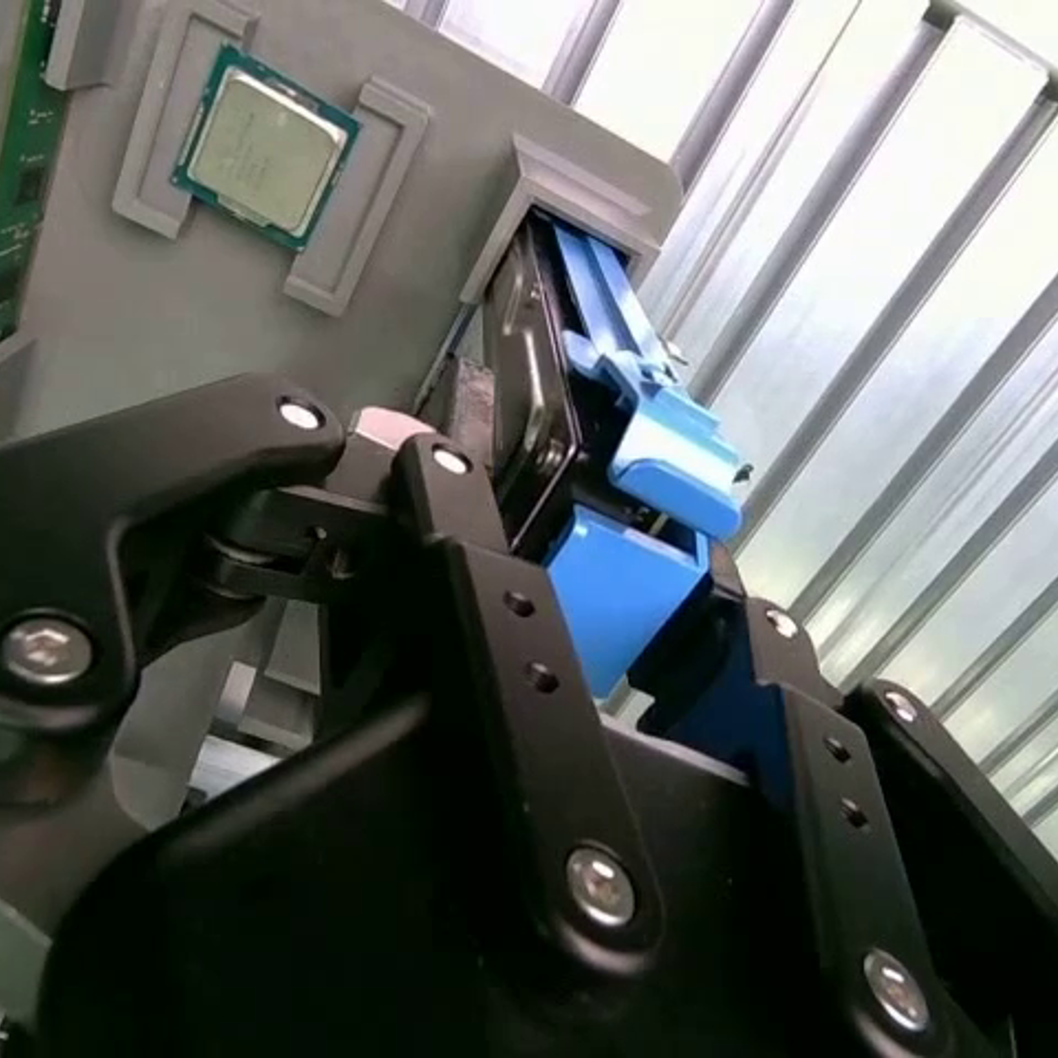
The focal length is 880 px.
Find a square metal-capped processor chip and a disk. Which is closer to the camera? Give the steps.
Square metal-capped processor chip: at (263, 131), depth: about 21.5 cm
Disk: at (646, 474), depth: about 10.3 cm
Compare the depths: 10.3 < 21.5
Closer to the camera: disk
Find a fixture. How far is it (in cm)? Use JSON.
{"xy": [84, 331], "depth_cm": 25.5}
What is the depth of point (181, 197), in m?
0.227
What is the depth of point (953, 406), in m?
0.276
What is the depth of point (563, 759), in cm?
7.2
